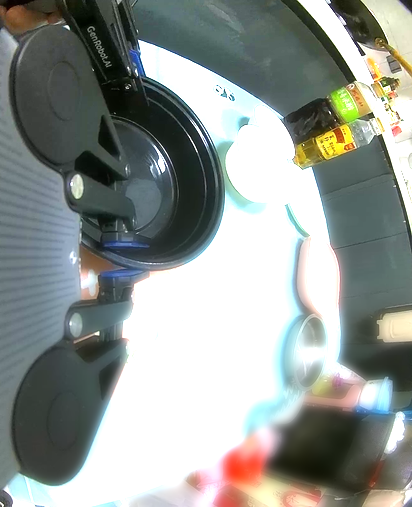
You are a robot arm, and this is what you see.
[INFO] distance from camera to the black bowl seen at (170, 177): 20 cm
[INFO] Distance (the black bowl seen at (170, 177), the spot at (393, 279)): 153 cm
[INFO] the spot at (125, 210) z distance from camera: 9 cm
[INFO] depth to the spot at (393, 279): 110 cm
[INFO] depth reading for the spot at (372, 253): 123 cm
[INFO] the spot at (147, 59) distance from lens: 25 cm
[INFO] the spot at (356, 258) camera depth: 132 cm
